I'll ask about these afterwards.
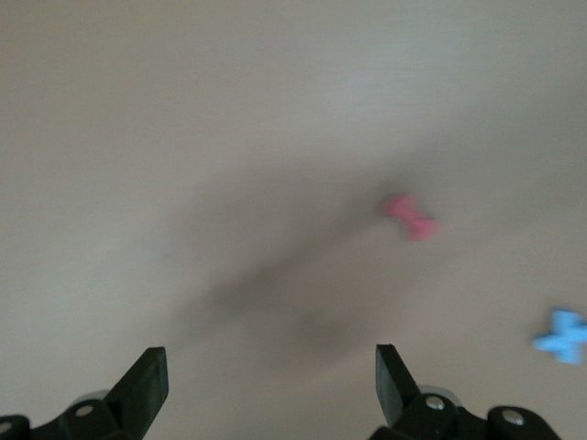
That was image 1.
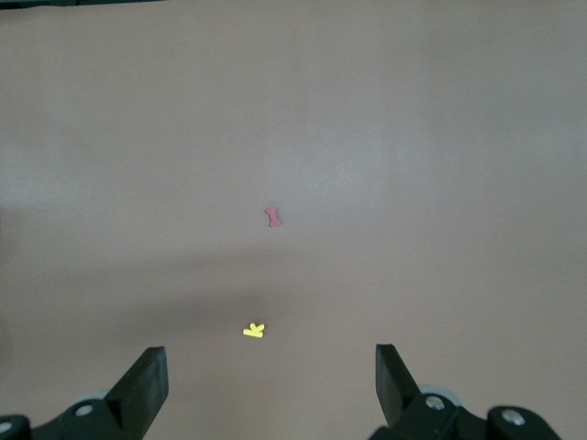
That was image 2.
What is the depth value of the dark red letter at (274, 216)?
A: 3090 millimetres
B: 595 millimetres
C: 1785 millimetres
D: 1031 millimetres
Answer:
B
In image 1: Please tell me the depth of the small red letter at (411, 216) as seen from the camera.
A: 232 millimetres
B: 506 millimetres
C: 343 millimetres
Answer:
A
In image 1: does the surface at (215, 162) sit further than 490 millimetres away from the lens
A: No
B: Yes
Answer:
A
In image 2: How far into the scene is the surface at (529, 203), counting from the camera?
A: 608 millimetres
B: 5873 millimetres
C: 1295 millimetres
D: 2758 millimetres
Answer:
A
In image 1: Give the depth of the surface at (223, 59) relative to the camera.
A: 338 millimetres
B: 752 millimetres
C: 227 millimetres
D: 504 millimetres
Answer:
C
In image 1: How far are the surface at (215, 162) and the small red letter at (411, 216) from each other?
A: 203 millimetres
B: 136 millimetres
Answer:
B
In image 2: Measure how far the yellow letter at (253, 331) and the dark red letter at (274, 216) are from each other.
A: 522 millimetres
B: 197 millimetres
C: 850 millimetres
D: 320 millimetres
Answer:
B
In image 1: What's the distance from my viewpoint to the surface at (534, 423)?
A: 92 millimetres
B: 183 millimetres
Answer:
A
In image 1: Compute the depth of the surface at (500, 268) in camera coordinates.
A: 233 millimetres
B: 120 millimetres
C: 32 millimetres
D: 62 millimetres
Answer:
A
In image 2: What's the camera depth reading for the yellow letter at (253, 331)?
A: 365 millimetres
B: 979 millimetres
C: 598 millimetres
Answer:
C
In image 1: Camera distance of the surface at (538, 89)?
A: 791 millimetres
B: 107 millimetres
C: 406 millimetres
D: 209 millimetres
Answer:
D
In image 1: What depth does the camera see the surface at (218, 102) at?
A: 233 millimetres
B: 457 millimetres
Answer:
A
